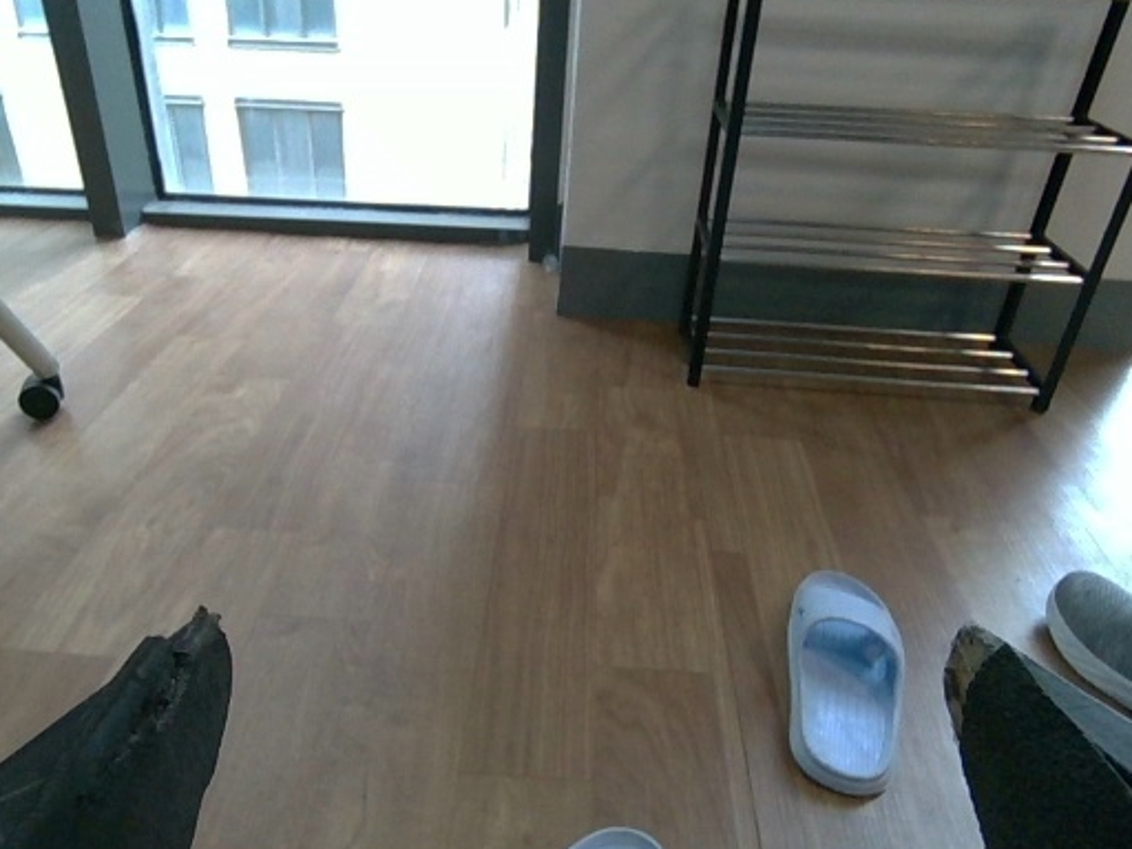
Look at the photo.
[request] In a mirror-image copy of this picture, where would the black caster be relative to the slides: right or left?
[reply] Right.
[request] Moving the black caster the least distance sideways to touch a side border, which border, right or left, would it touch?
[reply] Left.
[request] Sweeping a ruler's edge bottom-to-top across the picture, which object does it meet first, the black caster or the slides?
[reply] The slides.
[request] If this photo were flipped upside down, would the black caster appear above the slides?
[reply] No.
